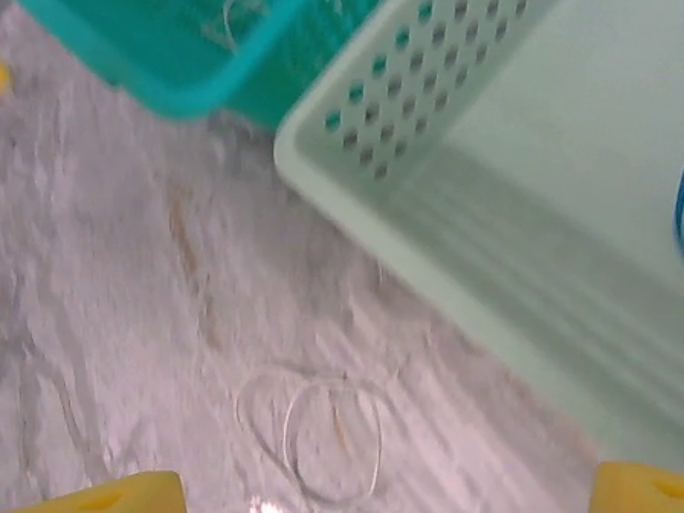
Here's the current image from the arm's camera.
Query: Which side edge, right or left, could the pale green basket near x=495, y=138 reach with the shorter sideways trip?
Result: right
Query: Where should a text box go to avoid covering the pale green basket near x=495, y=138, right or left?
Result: left
